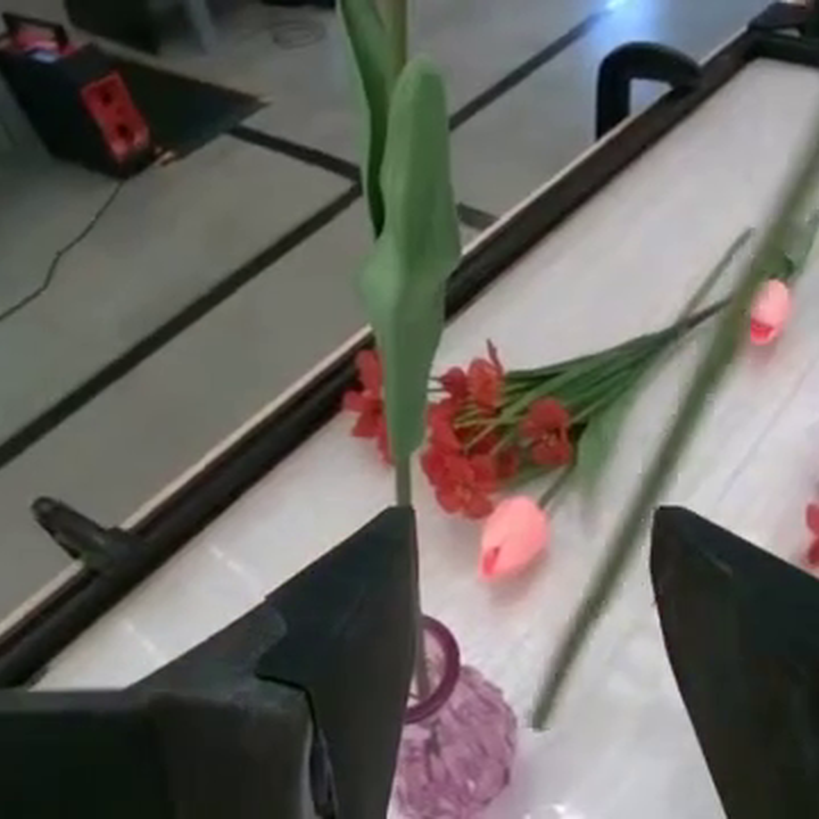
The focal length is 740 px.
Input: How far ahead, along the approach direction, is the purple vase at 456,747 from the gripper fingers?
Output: Around 0.111 meters.
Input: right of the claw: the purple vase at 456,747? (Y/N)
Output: N.
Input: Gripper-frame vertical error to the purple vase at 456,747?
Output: 0.146 meters down.
